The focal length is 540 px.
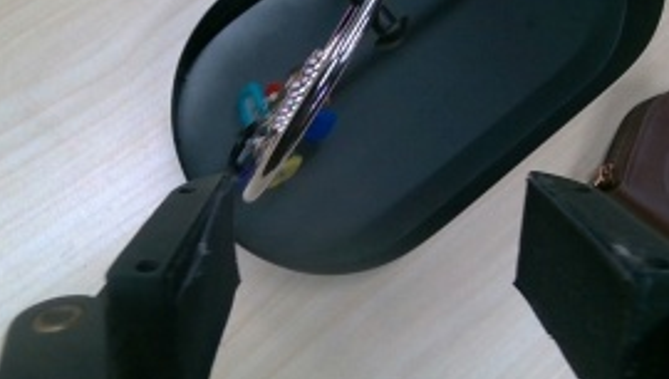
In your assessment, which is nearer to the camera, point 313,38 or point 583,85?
point 313,38

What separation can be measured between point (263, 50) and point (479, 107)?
4.85 inches

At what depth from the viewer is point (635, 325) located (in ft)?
0.231

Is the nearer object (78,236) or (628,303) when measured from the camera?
(628,303)

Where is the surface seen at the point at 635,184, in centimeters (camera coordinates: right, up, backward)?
(16.5, 0.3, -29.6)

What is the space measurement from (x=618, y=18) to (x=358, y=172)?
0.621 ft

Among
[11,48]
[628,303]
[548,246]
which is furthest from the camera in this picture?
[11,48]

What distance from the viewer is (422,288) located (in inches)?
11.51

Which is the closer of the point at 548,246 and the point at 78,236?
the point at 548,246

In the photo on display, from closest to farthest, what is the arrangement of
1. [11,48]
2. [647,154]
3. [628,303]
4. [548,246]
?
[628,303] → [548,246] → [11,48] → [647,154]

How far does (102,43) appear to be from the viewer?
261 mm

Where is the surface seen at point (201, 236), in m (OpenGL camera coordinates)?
(-0.021, -0.007, -0.083)

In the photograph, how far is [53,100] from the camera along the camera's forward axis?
10.03 inches

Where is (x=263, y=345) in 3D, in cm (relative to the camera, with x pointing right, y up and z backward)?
(-3.6, -7.9, -27.3)

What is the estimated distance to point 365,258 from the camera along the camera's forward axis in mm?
281

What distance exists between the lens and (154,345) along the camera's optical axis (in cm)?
7.1

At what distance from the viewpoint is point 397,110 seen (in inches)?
11.48

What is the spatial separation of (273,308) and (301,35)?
5.58 inches

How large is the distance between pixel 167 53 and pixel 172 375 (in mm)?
224

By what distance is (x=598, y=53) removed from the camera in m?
0.320

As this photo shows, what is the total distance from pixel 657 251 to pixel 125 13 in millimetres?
259

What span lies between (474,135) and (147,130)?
17.4 centimetres

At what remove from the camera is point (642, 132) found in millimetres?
299
